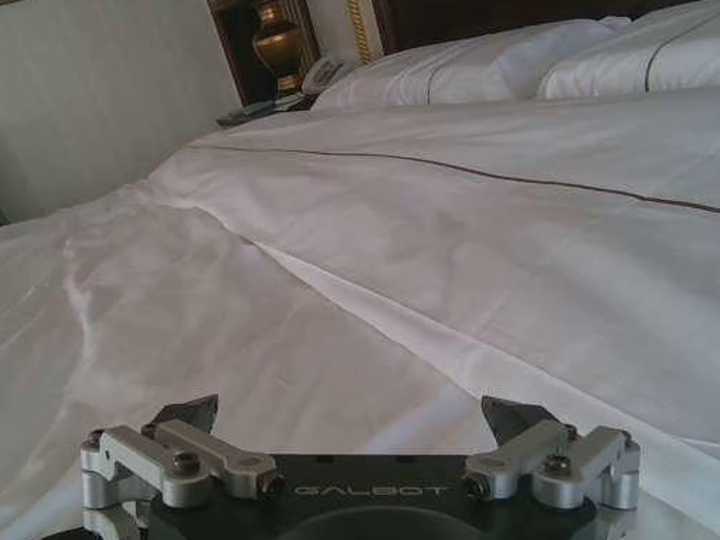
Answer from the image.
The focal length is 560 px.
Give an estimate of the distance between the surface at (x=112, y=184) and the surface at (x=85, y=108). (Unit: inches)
17.6
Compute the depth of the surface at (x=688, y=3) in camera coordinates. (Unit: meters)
1.088
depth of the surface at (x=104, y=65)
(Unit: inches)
120.4
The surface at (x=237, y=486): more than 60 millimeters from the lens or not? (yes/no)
yes
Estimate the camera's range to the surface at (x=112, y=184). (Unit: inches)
125.9
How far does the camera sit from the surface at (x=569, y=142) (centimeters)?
53.8
